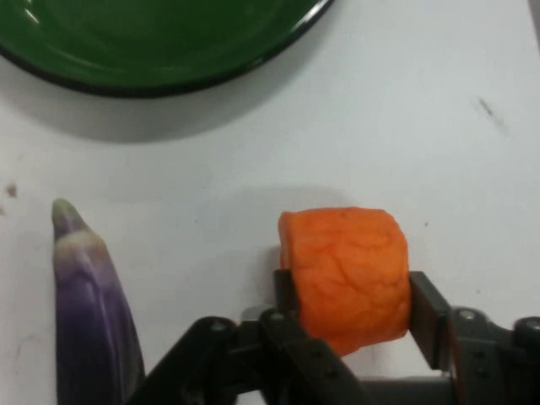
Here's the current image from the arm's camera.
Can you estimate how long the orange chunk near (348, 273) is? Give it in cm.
Looks like 5.4 cm.
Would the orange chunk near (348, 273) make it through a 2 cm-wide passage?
No.
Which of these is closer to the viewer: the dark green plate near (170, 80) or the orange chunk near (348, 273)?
The orange chunk is in front.
